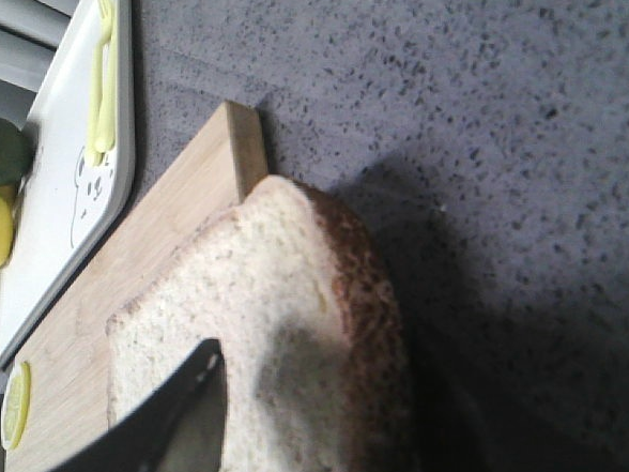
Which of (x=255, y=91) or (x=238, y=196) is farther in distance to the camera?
(x=255, y=91)

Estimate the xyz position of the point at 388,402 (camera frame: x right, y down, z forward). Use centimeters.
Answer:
(1.5, 3.3, 10.6)

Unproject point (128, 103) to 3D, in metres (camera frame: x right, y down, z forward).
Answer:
(-0.121, -0.086, 0.343)

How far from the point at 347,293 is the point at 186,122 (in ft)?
0.655

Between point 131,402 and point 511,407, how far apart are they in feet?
0.495

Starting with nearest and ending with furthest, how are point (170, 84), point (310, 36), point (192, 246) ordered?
1. point (192, 246)
2. point (310, 36)
3. point (170, 84)

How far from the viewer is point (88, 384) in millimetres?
279

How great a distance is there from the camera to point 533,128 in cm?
12.6

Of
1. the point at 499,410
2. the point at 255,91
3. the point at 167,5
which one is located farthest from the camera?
the point at 167,5

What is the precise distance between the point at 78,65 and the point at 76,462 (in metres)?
0.494

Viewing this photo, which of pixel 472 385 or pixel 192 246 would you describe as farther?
pixel 192 246

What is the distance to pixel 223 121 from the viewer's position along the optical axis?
213 millimetres

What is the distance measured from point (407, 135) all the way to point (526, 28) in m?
0.042

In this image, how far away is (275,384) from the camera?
0.422 ft

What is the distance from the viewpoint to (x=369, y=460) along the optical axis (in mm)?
103

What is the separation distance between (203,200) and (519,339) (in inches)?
5.40

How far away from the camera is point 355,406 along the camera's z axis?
0.107m

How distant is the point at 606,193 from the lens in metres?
0.111

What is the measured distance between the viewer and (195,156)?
0.744 feet

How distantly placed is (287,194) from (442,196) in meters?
0.042

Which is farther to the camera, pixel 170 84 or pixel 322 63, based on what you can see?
pixel 170 84

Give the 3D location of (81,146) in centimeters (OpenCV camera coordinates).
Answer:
(-19.0, -7.3, 43.0)

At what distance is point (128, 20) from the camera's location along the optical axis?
0.380 meters
